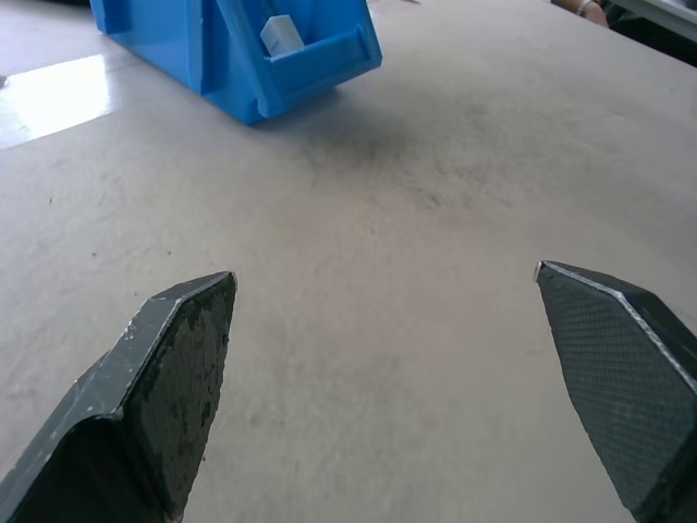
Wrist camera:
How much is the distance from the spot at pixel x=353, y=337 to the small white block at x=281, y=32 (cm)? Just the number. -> 19.6
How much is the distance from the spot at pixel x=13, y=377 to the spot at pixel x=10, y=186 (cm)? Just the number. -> 10.0
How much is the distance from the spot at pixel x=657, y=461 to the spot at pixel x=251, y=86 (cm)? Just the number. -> 23.3
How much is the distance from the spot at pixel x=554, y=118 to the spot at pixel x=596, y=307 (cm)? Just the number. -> 35.0
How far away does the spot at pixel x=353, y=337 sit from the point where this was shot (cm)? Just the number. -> 18.0
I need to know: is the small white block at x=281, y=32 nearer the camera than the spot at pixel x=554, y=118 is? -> Yes.
